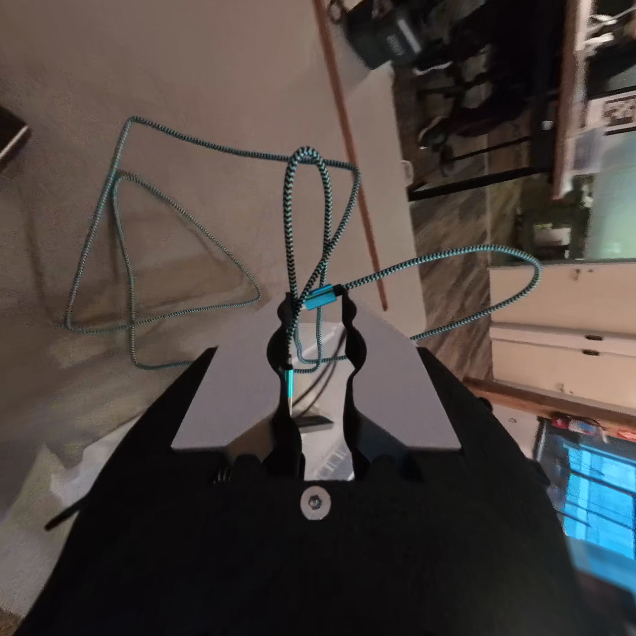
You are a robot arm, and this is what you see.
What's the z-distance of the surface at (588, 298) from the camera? 3.18 meters
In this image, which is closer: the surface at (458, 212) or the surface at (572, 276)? the surface at (458, 212)
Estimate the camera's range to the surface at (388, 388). 0.08 meters
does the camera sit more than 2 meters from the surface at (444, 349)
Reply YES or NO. YES
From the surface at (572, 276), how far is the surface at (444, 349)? 1.91 meters
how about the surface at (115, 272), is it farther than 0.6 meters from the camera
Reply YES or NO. NO
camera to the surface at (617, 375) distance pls 3.39 meters
